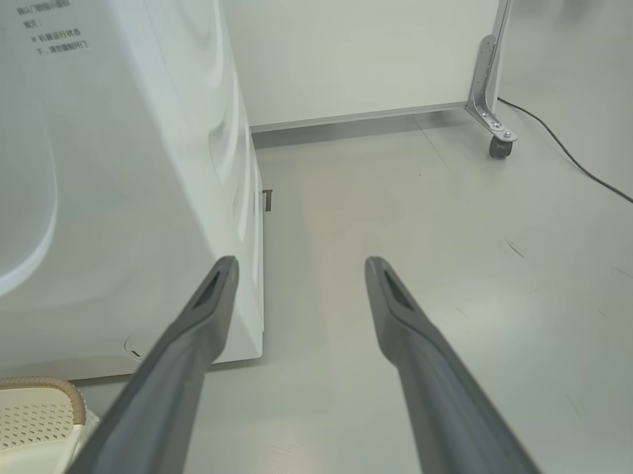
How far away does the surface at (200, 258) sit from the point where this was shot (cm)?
27.9 centimeters
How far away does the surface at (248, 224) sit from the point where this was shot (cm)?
45.5 centimeters
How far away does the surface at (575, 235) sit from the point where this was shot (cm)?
60.5 centimeters
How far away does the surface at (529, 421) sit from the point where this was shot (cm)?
39.3 centimeters
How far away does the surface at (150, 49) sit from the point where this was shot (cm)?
18.5 centimeters
